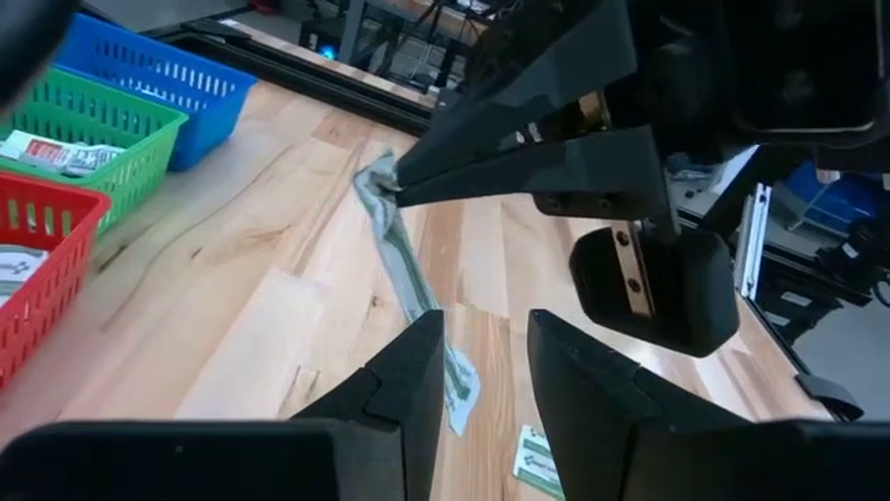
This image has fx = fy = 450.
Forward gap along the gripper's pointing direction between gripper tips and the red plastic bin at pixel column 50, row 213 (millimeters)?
109 millimetres

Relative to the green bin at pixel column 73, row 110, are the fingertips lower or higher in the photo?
Lower

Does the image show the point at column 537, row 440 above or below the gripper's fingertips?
Below

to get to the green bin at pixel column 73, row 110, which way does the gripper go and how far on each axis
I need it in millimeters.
Left: 263 millimetres, up: 44 millimetres, forward: 217 millimetres

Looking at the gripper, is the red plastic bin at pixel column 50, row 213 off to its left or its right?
Left

